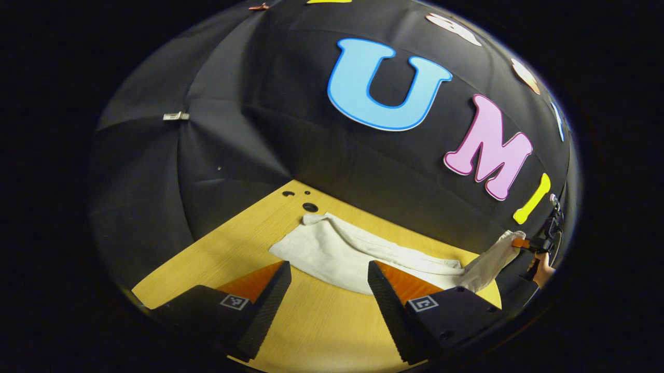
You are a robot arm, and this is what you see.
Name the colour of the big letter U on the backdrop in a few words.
Light blue
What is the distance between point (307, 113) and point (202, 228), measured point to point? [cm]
69.4
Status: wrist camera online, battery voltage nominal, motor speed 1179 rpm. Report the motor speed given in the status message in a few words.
1179 rpm
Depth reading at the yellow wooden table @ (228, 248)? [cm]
29.8
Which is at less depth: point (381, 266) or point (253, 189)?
point (381, 266)
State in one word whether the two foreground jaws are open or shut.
Open
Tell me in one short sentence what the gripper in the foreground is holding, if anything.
The gripper in the foreground isn't holding anything.
